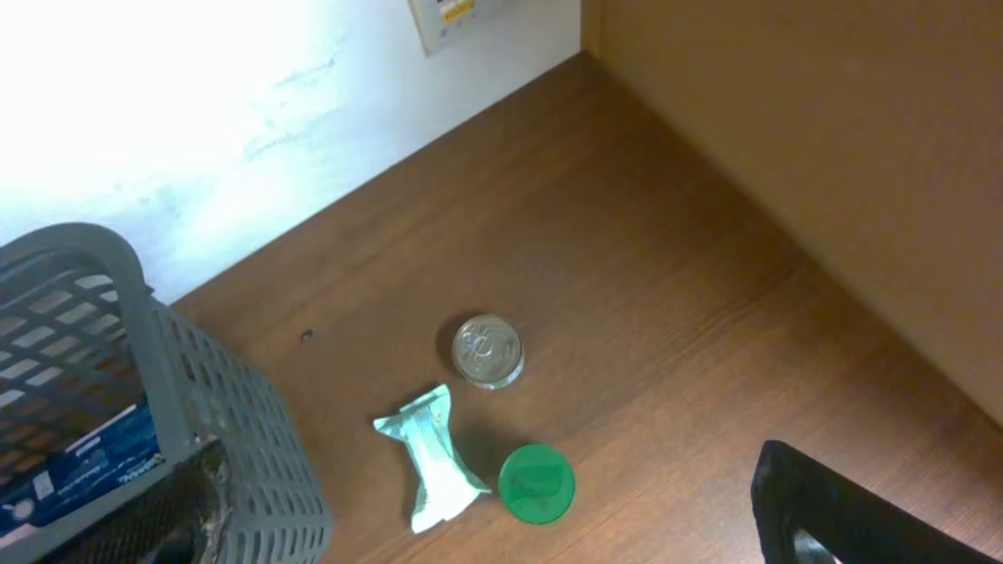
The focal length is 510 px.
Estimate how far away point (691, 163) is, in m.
0.634
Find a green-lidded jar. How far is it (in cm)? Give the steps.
Pixel: (538, 472)
Opposite edges: (499, 484), (575, 484)
Span in pixels = 575 - 499 = 76 px
True span ≈ 6.5 cm
Depth = focal length · true span / span in pixels = 510 · 6.5 / 76 = 43.6 cm
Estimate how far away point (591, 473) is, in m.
0.508
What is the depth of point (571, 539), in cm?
48.7
